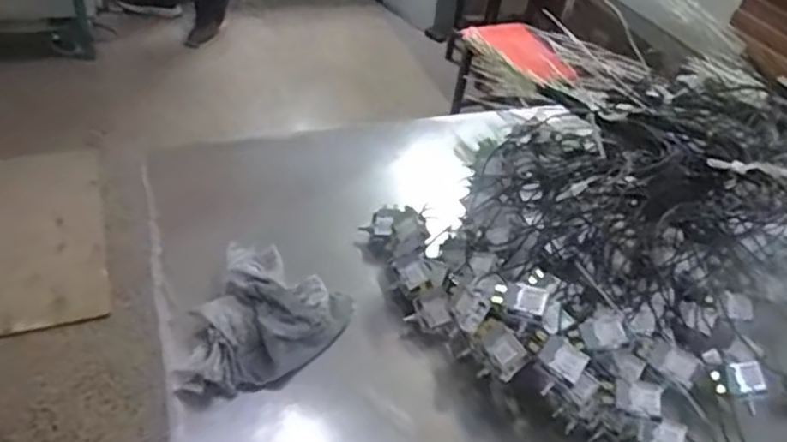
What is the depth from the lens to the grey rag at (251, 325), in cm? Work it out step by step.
Edge pixels: (278, 250), (179, 398)
True size parallel to the image plane ≈ 19.7 cm
Apparent size = √((278 − 179)² + (398 − 250)²) = 178 px
Focal length ≈ 660 px
Depth = focal length × true size / apparent size = 660 × 19.7 / 178 = 73.0 cm
